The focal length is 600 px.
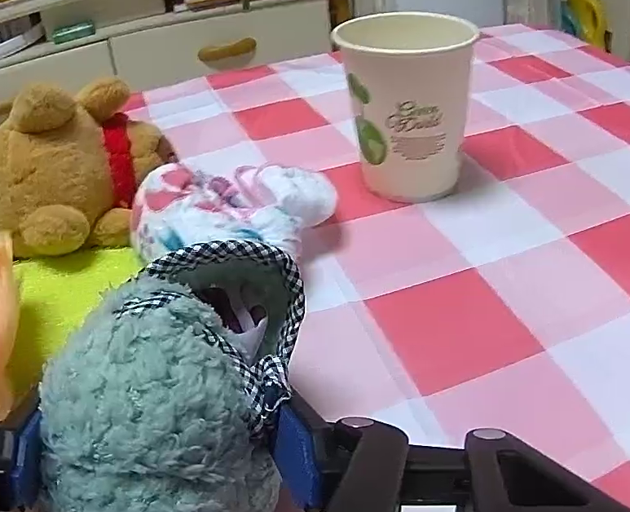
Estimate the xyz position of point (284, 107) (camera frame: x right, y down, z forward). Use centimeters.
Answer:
(-2.1, -11.4, 47.0)

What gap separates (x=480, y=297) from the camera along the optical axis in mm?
283

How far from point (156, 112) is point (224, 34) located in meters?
0.906

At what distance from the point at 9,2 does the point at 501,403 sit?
1.297 metres

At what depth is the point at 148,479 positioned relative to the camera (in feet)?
0.348

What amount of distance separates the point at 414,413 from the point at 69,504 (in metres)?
0.152

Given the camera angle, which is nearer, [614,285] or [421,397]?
[421,397]

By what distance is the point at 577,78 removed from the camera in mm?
502

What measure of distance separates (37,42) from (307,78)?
38.43 inches

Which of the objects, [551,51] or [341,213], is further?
[551,51]

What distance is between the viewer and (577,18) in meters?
1.529

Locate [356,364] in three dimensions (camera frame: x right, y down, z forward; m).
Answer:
(0.018, 0.044, 0.252)

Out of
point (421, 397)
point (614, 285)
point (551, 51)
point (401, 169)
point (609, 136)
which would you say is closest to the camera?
point (421, 397)

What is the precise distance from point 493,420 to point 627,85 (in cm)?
40.0

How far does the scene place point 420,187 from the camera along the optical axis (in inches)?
13.62

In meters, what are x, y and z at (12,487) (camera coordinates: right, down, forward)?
(-0.048, 0.039, 0.088)

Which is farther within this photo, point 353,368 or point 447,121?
point 447,121

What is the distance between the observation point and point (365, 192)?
362 mm

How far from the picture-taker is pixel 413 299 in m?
0.283

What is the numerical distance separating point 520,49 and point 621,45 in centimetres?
118.8

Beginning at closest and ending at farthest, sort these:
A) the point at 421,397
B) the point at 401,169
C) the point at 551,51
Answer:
1. the point at 421,397
2. the point at 401,169
3. the point at 551,51

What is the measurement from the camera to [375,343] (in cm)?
26.2

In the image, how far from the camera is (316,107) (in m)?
0.464
